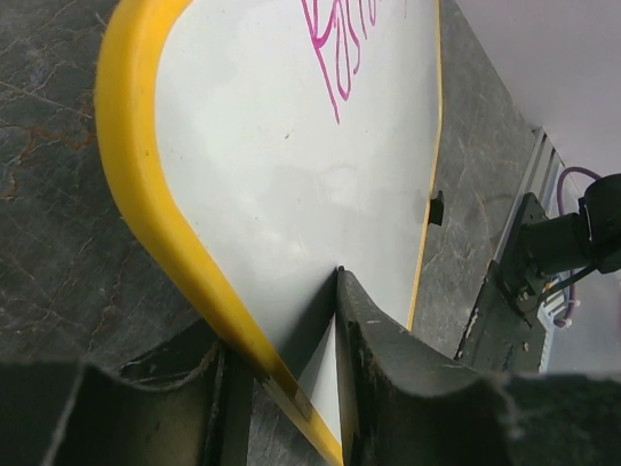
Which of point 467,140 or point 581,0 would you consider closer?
point 467,140

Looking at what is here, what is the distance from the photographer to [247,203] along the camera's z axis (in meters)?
0.086

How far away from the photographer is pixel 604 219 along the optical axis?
1.488 ft

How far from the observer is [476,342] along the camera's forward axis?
1.366 ft

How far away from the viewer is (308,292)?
0.401ft

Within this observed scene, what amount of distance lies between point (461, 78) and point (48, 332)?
0.561m

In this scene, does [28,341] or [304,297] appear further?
[28,341]

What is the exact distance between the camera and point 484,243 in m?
0.488

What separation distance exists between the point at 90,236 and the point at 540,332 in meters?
0.475

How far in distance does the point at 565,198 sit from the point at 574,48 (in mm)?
228

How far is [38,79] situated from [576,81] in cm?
72.8

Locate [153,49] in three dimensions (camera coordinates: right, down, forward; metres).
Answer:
(-0.020, -0.024, 0.057)

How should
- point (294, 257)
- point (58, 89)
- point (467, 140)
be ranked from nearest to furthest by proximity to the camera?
point (294, 257) < point (58, 89) < point (467, 140)

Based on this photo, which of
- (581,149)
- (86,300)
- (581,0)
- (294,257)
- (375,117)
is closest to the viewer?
(294,257)

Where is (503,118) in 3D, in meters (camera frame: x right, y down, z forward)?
(0.279, -0.165, 0.648)

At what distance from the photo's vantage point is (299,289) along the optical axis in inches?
4.55

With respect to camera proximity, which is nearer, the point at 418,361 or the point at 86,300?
the point at 418,361

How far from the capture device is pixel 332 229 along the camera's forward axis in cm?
13.9

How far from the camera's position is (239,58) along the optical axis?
7.9 cm

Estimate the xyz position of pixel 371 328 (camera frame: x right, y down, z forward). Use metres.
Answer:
(0.013, 0.021, 0.100)

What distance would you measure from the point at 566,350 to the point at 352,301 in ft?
1.724

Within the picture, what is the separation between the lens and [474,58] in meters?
0.645

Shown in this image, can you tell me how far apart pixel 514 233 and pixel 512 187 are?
0.274 feet
